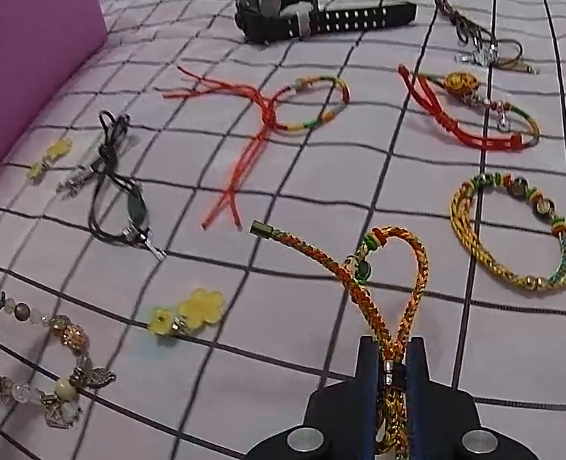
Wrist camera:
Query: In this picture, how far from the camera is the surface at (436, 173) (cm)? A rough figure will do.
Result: 20
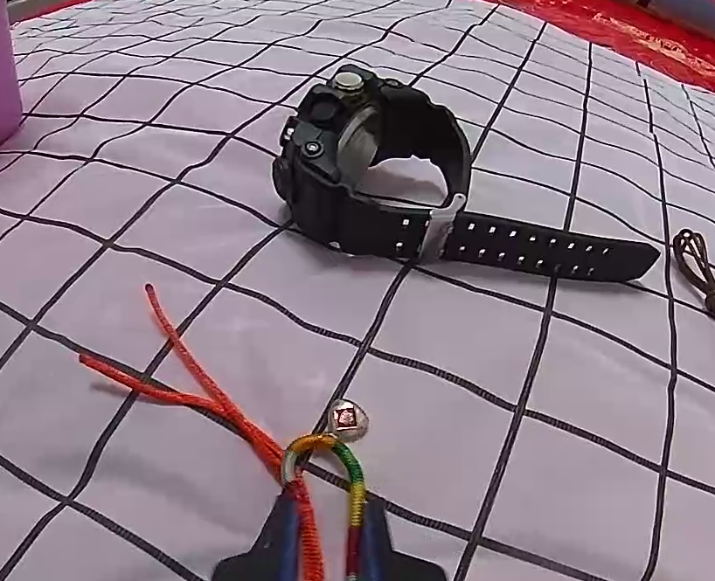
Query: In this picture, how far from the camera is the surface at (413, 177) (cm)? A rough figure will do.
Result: 21
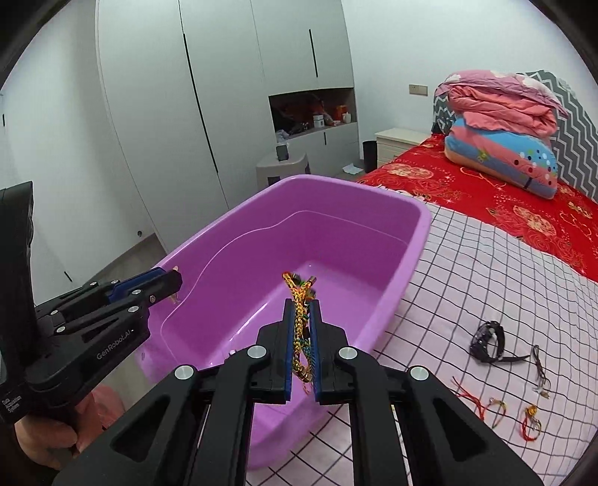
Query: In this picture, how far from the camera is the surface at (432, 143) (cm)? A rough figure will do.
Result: 114
